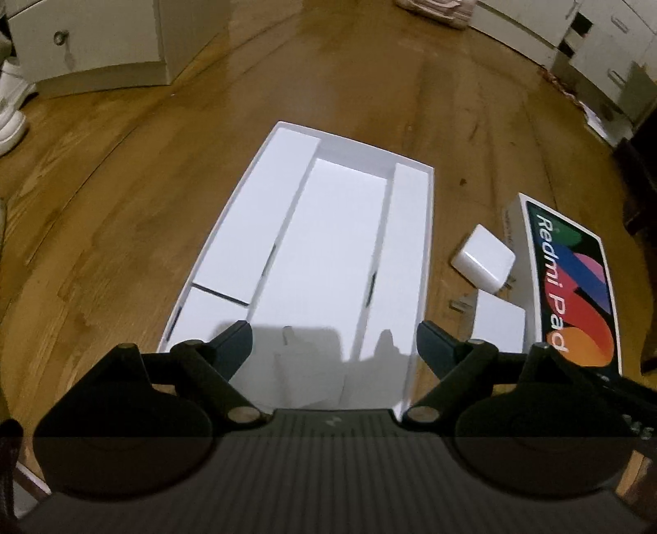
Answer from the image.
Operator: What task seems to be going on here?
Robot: Packing or unpacking a box
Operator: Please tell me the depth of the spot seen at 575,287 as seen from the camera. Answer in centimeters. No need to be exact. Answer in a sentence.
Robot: Measured from the camera, the spot seen at 575,287 is 26 cm away.
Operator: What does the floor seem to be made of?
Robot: The floor seems to be made of wood or a wood-look material.
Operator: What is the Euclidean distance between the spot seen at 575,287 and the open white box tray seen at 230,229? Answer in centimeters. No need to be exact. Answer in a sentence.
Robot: In the real scene, the spot seen at 575,287 and the open white box tray seen at 230,229 are separated by 36 cm, point to point.
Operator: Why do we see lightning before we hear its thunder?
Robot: Light travels much faster through air than sound does.
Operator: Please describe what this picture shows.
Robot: A dark gripper is over an open white box with compartments on a shiny brown floor, with two white plug adapters and a colorful Redmi Pad box to the right.
